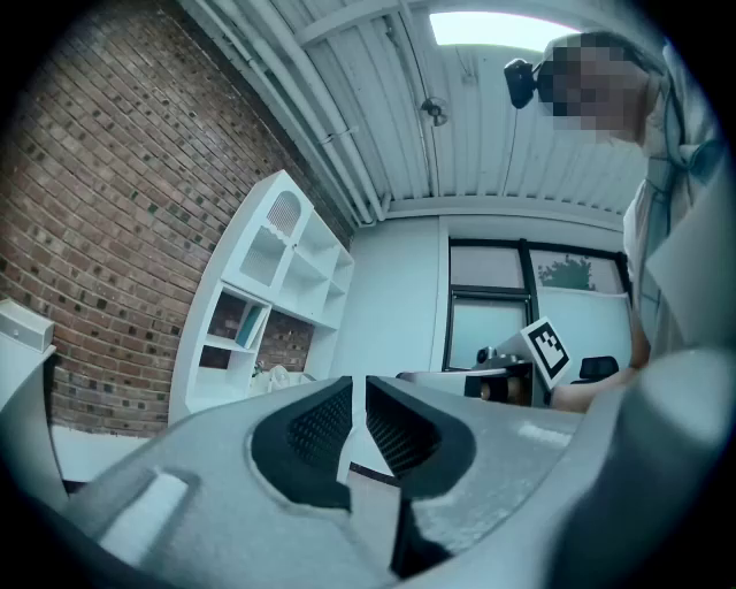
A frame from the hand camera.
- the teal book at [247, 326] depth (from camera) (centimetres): 76.0
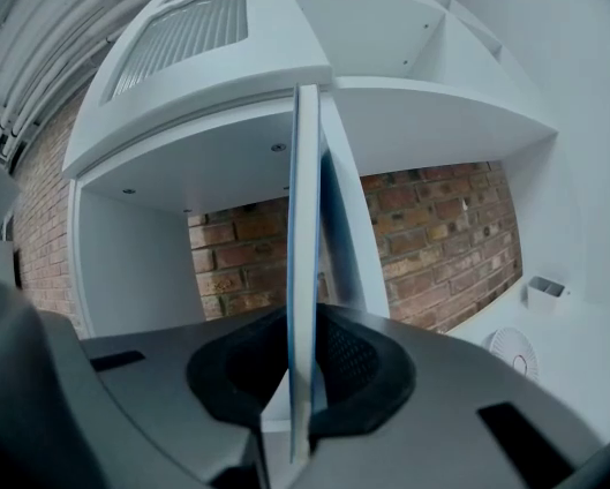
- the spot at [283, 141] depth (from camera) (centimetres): 14.1
